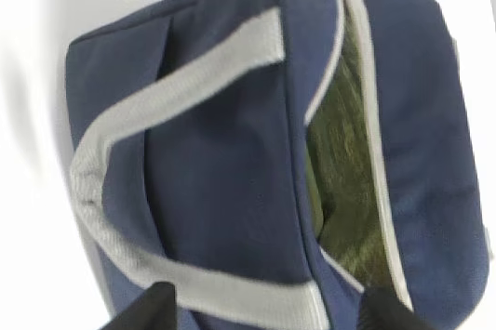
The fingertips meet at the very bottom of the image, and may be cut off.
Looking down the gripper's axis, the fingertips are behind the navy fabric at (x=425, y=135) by 0.165 m.
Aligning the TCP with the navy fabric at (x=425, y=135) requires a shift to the right.
